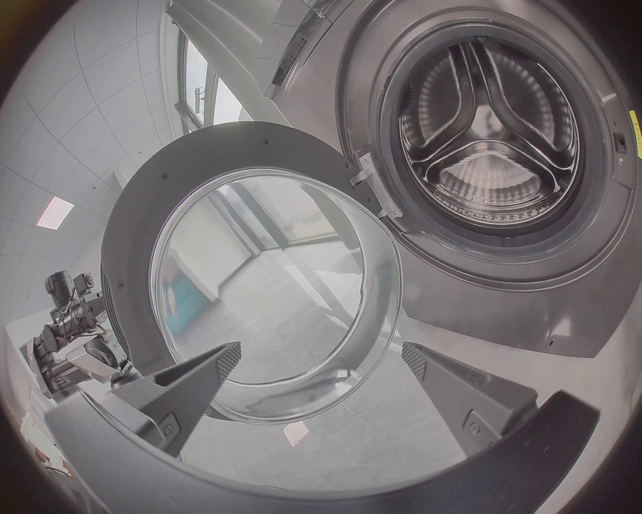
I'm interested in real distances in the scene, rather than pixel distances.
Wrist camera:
Q1. Give an estimate of the distance between the spot at pixel (x=336, y=111) and the spot at pixel (x=374, y=100). A rough figure will do. Don't use digits.
A1. eight centimetres

Q2. Work out which of the spot at pixel (x=426, y=274) and the spot at pixel (x=327, y=110) is closer to the camera.
A2. the spot at pixel (x=327, y=110)

Q3. Estimate the camera's range to the spot at pixel (x=402, y=403). A rough figure will do. Don't use digits.
A3. thirty-five centimetres

